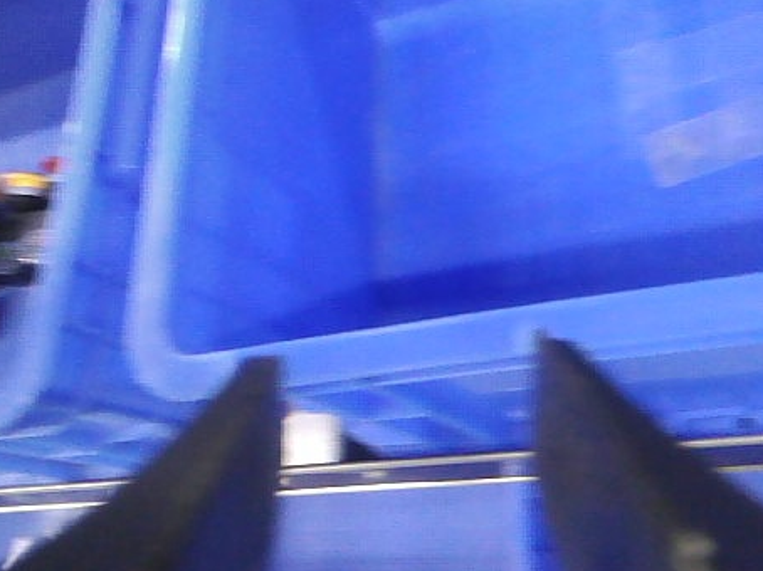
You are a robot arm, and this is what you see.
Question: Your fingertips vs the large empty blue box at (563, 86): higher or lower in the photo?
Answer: lower

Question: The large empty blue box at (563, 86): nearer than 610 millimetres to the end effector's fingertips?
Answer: yes

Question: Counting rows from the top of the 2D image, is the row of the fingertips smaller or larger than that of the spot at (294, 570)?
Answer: smaller

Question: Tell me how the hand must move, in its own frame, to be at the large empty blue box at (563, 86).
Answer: right by 90 millimetres, down by 33 millimetres and forward by 326 millimetres

